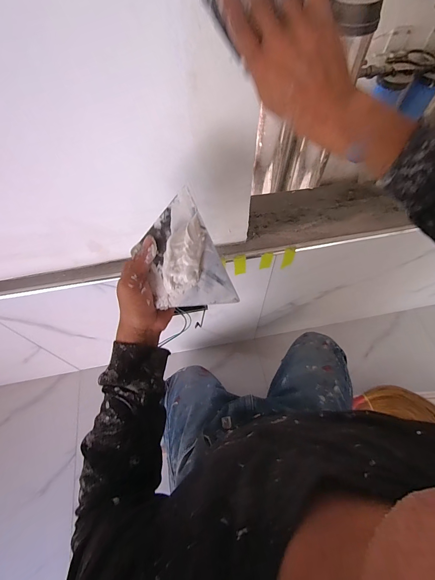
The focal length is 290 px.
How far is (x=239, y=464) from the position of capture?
26.8cm

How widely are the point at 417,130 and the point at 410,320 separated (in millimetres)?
1023

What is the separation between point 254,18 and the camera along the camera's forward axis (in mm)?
252

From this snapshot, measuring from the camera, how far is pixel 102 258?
1.834ft

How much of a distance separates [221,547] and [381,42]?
249.8 centimetres

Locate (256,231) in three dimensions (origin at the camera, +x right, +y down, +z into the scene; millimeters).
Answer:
(85, -127, 620)

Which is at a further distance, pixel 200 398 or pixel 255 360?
pixel 255 360

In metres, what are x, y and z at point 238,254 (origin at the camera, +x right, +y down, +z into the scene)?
(0.043, -0.073, 0.591)

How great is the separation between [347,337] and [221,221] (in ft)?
2.401

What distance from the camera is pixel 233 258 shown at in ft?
1.942

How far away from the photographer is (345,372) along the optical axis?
2.399 feet

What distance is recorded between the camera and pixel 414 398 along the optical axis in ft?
2.974

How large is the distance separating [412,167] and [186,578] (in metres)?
0.359

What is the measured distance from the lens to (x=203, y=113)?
1.180ft

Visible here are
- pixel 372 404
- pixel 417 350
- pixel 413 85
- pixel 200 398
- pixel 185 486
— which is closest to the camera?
pixel 185 486

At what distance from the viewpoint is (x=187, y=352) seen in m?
0.956

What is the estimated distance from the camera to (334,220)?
0.627 metres

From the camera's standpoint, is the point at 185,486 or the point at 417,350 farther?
the point at 417,350

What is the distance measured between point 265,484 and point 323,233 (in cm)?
51.3

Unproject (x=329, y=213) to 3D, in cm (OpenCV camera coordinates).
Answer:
(25.1, -17.1, 63.7)

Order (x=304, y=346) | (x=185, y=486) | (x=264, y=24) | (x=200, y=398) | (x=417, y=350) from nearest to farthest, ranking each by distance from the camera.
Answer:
(x=264, y=24) → (x=185, y=486) → (x=200, y=398) → (x=304, y=346) → (x=417, y=350)

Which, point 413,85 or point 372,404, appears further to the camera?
point 413,85

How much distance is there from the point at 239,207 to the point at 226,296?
0.237m
